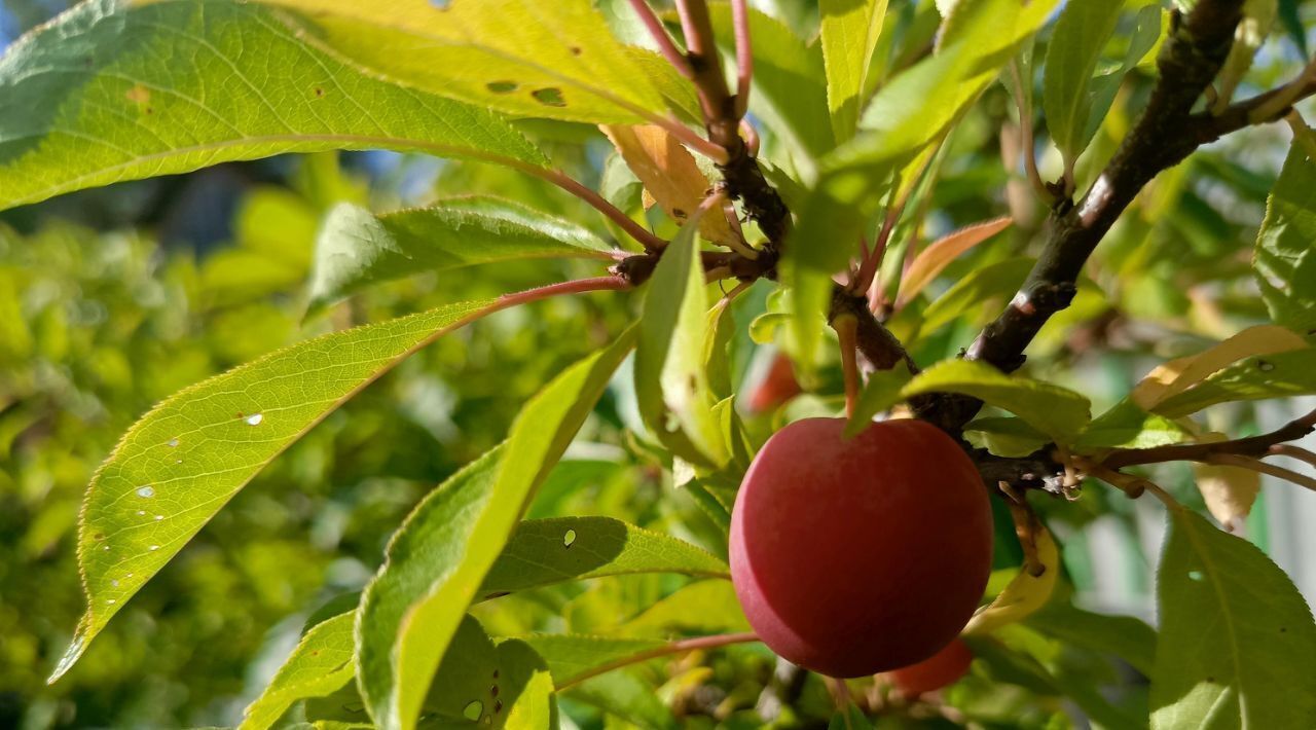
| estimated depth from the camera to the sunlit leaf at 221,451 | 8in |
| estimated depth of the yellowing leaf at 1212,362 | 7in |
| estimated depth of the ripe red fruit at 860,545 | 7in |
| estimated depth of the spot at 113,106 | 7in |
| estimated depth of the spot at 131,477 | 7in |
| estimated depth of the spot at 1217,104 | 6in |
